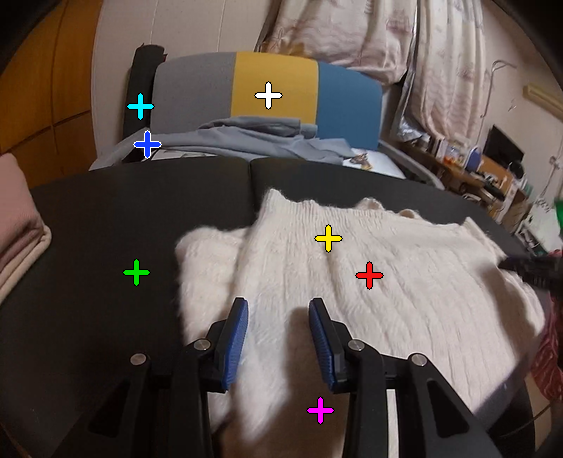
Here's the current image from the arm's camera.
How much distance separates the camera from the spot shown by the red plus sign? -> roughly 6.0 inches
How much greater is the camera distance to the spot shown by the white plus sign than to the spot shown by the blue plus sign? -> roughly 4.2 inches
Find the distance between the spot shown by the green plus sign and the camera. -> roughly 7.2 inches
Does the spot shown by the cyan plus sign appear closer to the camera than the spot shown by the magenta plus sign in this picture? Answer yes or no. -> no
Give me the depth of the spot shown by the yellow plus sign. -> roughly 7.4 inches
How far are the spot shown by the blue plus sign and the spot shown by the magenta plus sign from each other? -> roughly 36.0 inches
